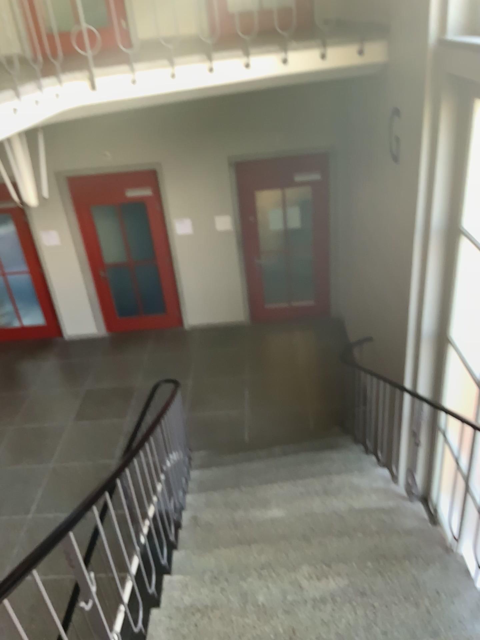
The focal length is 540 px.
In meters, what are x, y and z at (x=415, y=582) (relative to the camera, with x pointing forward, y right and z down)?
(2.69, 0.87, 1.32)

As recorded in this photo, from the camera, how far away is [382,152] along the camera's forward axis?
4.23 meters

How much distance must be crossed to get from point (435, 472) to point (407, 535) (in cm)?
42

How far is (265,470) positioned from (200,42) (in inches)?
134

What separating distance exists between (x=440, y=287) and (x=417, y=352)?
570 mm

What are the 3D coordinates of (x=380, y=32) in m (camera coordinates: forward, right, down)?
(4.06, 1.05, -2.15)

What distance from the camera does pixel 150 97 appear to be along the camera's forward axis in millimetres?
3949

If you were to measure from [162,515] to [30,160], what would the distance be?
129 inches

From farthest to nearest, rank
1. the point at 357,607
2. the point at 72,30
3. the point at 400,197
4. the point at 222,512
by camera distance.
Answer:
the point at 400,197 → the point at 222,512 → the point at 72,30 → the point at 357,607

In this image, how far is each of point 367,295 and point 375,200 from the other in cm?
87

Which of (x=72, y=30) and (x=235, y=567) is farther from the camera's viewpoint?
(x=72, y=30)

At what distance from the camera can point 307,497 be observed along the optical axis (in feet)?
12.9

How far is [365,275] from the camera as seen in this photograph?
16.3 feet

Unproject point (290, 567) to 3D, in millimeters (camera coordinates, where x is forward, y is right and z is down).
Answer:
(2928, 266, 1355)

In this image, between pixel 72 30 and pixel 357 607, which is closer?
pixel 357 607

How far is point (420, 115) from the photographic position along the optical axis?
363 centimetres

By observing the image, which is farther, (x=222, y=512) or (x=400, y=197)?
(x=400, y=197)

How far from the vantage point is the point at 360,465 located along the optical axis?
14.9 feet

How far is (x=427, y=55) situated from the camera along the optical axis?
3.30 metres

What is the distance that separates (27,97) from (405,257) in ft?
9.34

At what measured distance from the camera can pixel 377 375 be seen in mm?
4906

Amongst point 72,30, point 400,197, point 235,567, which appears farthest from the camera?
point 400,197

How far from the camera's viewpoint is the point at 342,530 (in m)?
3.35
